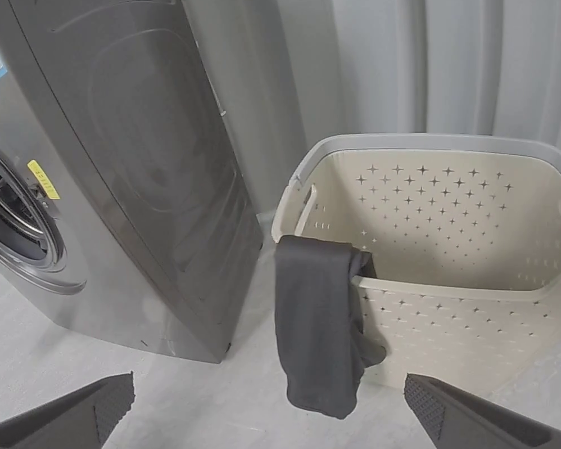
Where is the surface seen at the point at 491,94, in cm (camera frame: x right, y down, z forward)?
(50.1, -30.6, 57.4)

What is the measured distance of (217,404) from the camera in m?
0.510

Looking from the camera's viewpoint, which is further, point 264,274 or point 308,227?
point 264,274

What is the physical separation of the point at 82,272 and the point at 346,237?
1.558 feet

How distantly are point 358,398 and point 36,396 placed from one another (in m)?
0.820

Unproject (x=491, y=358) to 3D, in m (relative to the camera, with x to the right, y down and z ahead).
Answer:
(0.277, 0.171, 0.313)

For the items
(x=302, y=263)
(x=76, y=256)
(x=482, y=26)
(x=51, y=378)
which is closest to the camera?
(x=302, y=263)

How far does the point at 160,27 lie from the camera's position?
39.6 centimetres

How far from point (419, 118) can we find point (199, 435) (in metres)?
0.850

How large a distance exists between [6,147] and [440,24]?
0.802 m

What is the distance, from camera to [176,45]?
1.446 feet

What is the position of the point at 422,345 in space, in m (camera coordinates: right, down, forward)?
(0.187, 0.156, 0.345)

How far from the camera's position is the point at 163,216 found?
1.345 ft

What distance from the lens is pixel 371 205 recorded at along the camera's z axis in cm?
51.9

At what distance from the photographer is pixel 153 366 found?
599mm

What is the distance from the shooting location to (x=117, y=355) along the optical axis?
0.634 meters

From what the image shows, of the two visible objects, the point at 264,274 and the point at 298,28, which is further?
the point at 264,274

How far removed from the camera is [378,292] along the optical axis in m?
0.300

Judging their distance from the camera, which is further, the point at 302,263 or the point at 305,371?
the point at 305,371

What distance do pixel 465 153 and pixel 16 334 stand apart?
133.5 cm

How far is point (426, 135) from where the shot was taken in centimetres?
40.9

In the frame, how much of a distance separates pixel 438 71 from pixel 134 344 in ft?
3.109

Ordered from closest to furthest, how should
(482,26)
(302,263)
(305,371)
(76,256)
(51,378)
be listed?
(302,263) → (305,371) → (76,256) → (482,26) → (51,378)
